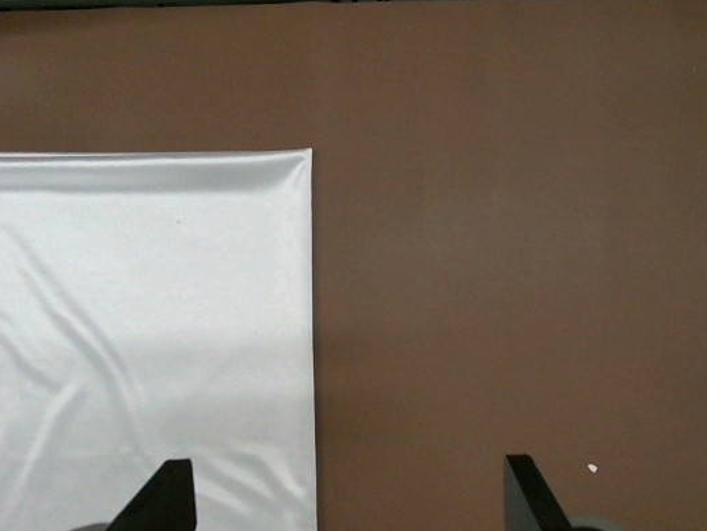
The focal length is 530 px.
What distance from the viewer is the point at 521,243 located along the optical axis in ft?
1.86

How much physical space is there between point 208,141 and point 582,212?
42.2 cm

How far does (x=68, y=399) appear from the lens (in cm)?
59.0

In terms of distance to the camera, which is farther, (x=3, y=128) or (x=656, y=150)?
(x=3, y=128)

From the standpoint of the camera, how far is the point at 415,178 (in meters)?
0.58

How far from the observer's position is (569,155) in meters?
0.57

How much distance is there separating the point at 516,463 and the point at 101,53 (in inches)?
25.24

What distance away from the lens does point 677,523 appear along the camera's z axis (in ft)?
1.79

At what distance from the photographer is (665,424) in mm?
550

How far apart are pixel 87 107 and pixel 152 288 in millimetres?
216

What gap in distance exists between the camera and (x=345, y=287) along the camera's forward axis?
57.8cm

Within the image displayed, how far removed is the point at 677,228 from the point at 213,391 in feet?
1.78

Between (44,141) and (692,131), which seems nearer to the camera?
(692,131)

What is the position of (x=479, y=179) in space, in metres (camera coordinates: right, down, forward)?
(0.140, -0.094, 0.574)

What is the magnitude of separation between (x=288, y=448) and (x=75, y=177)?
15.00 inches

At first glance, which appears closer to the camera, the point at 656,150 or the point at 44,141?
the point at 656,150

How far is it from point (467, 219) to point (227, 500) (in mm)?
404

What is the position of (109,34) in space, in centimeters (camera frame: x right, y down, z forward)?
(-27.4, -26.0, 60.7)

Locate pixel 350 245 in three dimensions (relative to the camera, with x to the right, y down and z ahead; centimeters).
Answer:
(-0.2, -2.2, 58.0)

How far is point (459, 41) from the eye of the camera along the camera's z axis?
0.58 m

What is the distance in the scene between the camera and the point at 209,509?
0.58 meters
